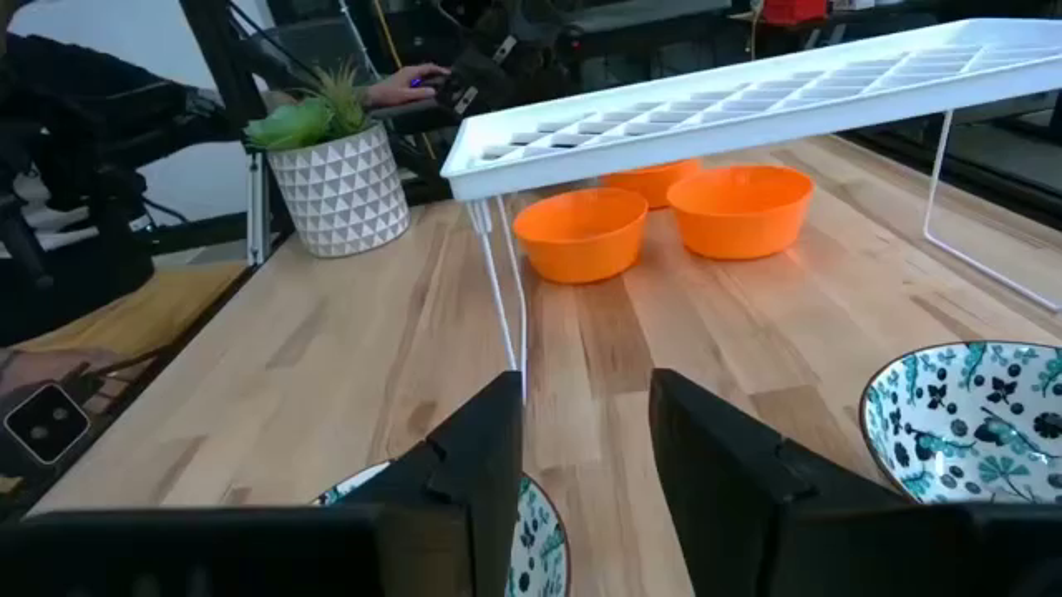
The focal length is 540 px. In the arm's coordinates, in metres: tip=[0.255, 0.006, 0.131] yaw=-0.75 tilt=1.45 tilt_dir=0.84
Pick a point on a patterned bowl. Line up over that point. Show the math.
Patterned bowl: at (959, 408)
Spot straight below the gripper: below the picture
Gap right in the picture ~ 0.155 m
Gap up in the picture ~ 0.095 m
Picture right, in the arm's axes = (cos(yaw), sin(yaw)) = (cos(-0.75), sin(-0.75)) = (0.732, -0.682)
Picture up, in the arm's axes = (-sin(yaw), cos(yaw)) = (0.682, 0.732)
Move = gap right * picture right + gap up * picture up = 0.155 * (0.732, -0.682) + 0.095 * (0.682, 0.732) = (0.178, -0.036) m
Target = tip + move = (0.255, 0.006) + (0.178, -0.036) = (0.433, -0.030) m
Distance to move = sqrt(0.178**2 + (-0.036)**2) = 0.182 m
Lined up already (within 0.02 m)? 0.182 >= 0.02, so no
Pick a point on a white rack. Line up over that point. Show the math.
White rack: at (805, 85)
Spot straight below the gripper: below the picture
Gap right in the picture ~ 0.151 m
Gap up in the picture ~ 0.246 m
Picture right, in the arm's axes = (cos(yaw), sin(yaw)) = (cos(-0.75), sin(-0.75)) = (0.732, -0.682)
Picture up, in the arm's axes = (-sin(yaw), cos(yaw)) = (0.682, 0.732)
Move = gap right * picture right + gap up * picture up = 0.151 * (0.732, -0.682) + 0.246 * (0.682, 0.732) = (0.278, 0.077) m
Target = tip + move = (0.255, 0.006) + (0.278, 0.077) = (0.533, 0.083) m
Distance to move = sqrt(0.278**2 + 0.077**2) = 0.288 m
Lined up already (within 0.02 m)? 0.288 >= 0.02, so no
